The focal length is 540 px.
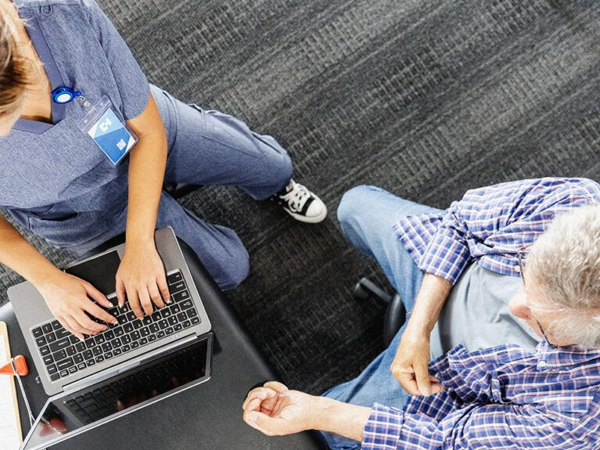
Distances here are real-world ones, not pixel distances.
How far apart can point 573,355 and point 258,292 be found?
993 mm

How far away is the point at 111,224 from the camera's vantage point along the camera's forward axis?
1.27m

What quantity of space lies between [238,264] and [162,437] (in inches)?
21.1

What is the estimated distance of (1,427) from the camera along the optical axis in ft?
3.36

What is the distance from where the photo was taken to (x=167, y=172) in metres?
1.36

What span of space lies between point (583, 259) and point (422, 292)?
1.46ft

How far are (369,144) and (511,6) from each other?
26.1 inches

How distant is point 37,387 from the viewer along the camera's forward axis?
1.04 metres

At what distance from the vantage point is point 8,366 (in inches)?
40.8

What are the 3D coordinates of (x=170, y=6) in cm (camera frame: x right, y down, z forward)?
(-43, -73, 178)

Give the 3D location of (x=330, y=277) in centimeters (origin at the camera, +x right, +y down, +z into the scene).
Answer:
(10, 17, 175)

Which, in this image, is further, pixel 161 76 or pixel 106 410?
pixel 161 76

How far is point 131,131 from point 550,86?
140 cm

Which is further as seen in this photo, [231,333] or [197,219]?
[197,219]

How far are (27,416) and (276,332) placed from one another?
84 centimetres

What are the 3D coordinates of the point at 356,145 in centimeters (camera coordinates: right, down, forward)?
(19, -26, 179)

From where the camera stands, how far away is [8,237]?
1.10 m

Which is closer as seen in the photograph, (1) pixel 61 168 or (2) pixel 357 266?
(1) pixel 61 168

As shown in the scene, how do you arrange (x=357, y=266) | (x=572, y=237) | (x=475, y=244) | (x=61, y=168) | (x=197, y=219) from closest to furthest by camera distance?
1. (x=572, y=237)
2. (x=61, y=168)
3. (x=475, y=244)
4. (x=197, y=219)
5. (x=357, y=266)

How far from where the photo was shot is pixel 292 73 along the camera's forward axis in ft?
5.89

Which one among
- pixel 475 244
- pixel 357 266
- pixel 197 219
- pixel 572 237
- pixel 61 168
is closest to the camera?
pixel 572 237

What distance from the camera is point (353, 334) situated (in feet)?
5.70

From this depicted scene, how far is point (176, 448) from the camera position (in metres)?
1.00
